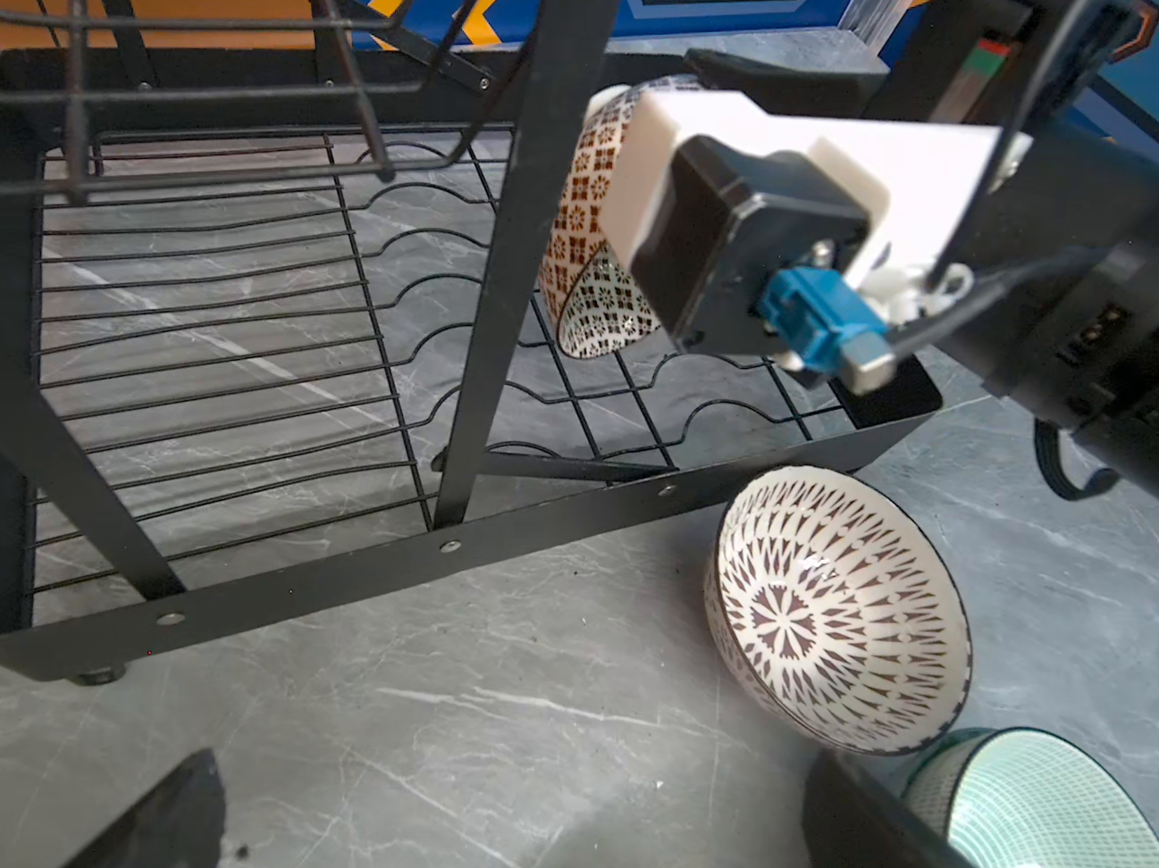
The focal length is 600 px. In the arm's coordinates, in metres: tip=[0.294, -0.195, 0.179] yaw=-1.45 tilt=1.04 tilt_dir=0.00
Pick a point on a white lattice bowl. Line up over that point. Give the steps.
White lattice bowl: pixel (837, 608)
Going straight down, the gripper lands at: (426, 825)
Error right in the image ≈ 0.193 m
Error up in the image ≈ 0.083 m
Image right, in the arm's axes = (cos(yaw), sin(yaw)) = (cos(-1.45), sin(-1.45)) = (0.121, -0.993)
Image up, in the arm's axes = (-sin(yaw), cos(yaw)) = (0.993, 0.121)
Move = error right × image right + error up × image up = 0.193 × (0.121, -0.993) + 0.083 × (0.993, 0.121) = (0.106, -0.182) m
New position = tip + move = (0.294, -0.195) + (0.106, -0.182) = (0.400, -0.377) m
Length of the move = √(0.106² + (-0.182)²) = 0.211 m
Already lined up (within 0.02 m)? 0.211 ≥ 0.02, so no
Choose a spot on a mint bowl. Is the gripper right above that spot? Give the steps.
Mint bowl: pixel (1056, 845)
Going straight down, the gripper lands at: (426, 825)
Error right in the image ≈ 0.249 m
Error up in the image ≈ -0.009 m
Image right, in the arm's axes = (cos(yaw), sin(yaw)) = (cos(-1.45), sin(-1.45)) = (0.121, -0.993)
Image up, in the arm's axes = (-sin(yaw), cos(yaw)) = (0.993, 0.121)
Move = error right × image right + error up × image up = 0.249 × (0.121, -0.993) + (-0.009) × (0.993, 0.121) = (0.021, -0.248) m
New position = tip + move = (0.294, -0.195) + (0.021, -0.248) = (0.315, -0.443) m
Length of the move = √(0.021² + (-0.248)²) = 0.249 m
Lined up (within 0.02 m)? 0.249 ≥ 0.02, so no
